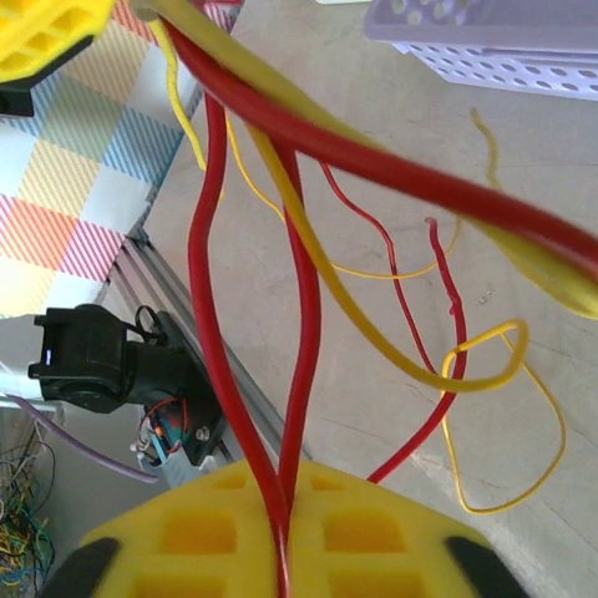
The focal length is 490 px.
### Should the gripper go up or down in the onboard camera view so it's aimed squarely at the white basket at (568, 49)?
Up.

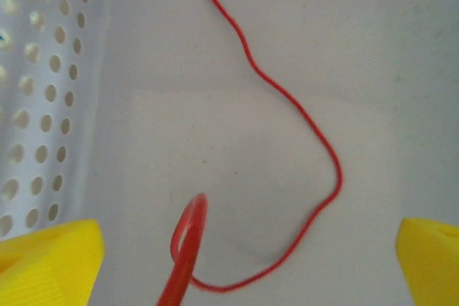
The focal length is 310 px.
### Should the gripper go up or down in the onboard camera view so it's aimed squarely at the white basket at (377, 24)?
Up.

